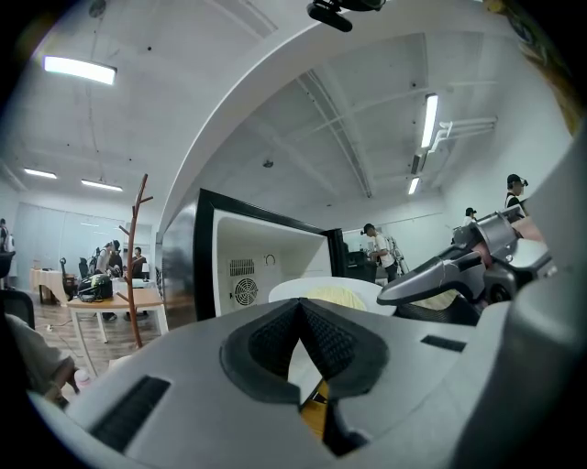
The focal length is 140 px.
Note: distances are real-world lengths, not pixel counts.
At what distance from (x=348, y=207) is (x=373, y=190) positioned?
113.6 cm

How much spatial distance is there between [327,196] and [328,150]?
2044 mm

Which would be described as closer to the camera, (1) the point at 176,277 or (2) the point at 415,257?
(1) the point at 176,277

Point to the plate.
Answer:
(290, 289)

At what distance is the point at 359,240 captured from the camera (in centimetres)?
485.5

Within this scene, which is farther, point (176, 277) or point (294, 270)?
point (294, 270)

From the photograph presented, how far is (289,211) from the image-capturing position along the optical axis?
5.26m

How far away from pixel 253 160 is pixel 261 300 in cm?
296.4

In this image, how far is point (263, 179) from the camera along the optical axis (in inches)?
132.96

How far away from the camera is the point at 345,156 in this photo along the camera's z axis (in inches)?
110.44

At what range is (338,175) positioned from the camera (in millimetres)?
3529

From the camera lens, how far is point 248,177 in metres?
3.18

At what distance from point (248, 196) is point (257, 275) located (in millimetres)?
4024

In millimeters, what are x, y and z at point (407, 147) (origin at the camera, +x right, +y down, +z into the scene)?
(2651, -2003, 2410)

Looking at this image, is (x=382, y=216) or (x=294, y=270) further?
(x=382, y=216)

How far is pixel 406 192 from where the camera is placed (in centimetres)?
433.9

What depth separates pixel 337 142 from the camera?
7.954ft

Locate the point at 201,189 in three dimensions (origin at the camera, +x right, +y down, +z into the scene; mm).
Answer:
(-111, -52, 142)
